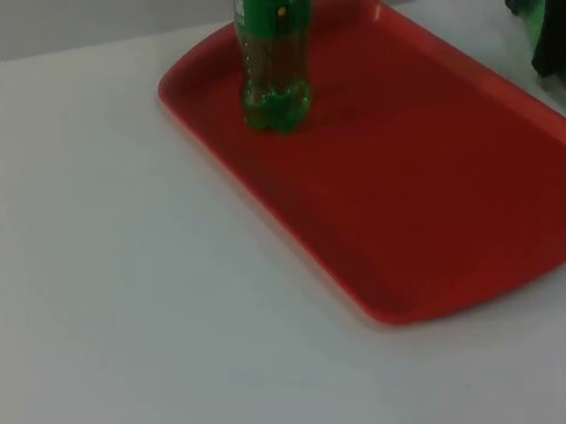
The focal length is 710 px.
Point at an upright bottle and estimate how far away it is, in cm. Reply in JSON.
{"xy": [273, 70], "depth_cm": 56.8}
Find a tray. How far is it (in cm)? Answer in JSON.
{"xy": [434, 197], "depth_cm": 55.5}
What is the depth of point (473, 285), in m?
0.489
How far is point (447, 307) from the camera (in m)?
0.471
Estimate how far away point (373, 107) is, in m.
0.630
